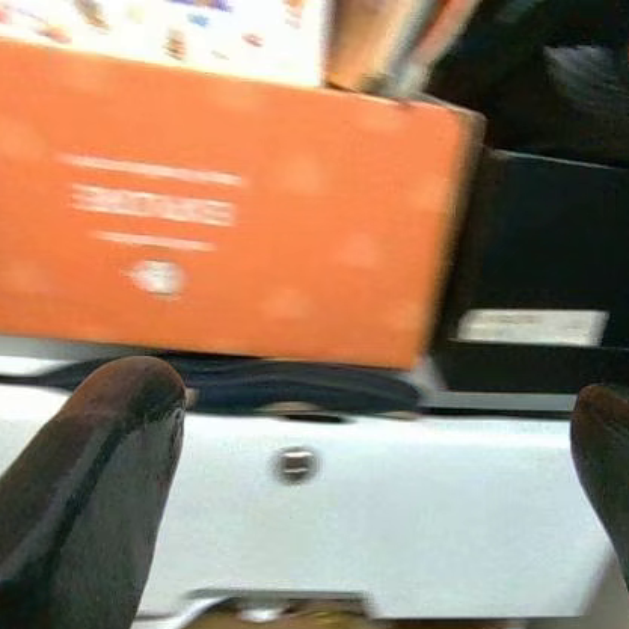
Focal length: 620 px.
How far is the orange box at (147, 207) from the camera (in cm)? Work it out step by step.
Real size ≈ 13.4 cm
Edge pixels: (127, 342), (168, 71)
Size in the image = √((168 − 127)² + (342 − 71)²) = 274 px
Distance = focal length × real size ÷ size in the image = 620 × 13.4 ÷ 274 = 30.3 cm
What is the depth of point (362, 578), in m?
0.397
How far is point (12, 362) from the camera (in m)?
0.331
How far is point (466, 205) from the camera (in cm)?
29.2
